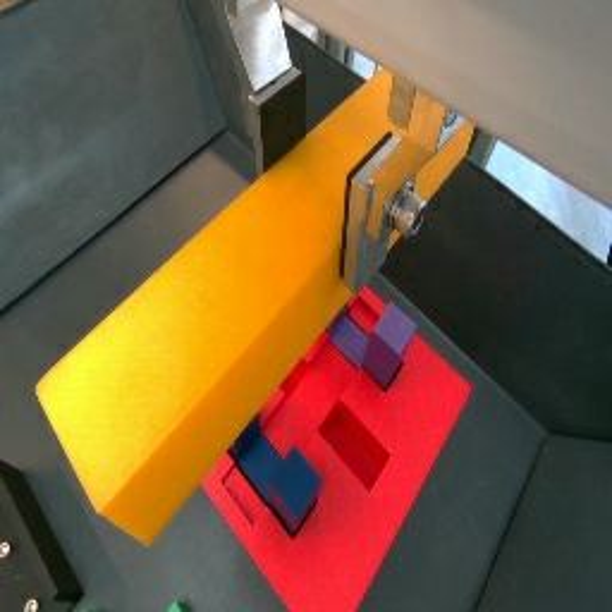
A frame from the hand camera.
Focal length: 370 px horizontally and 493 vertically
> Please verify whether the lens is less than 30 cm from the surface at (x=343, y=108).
yes
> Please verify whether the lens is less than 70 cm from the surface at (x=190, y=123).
yes
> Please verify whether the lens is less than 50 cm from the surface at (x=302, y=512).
yes
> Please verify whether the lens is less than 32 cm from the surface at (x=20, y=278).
no
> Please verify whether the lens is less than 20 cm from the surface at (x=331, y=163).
yes
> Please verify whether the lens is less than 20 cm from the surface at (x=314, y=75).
no
